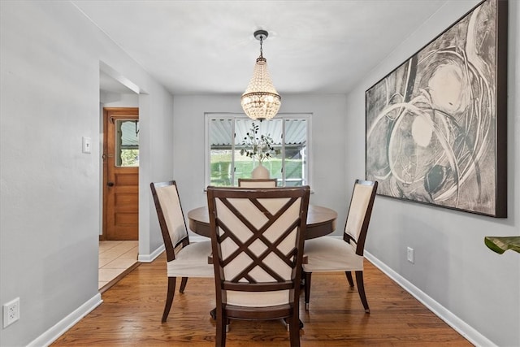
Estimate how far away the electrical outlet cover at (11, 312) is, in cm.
144.4
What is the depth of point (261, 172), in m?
3.24
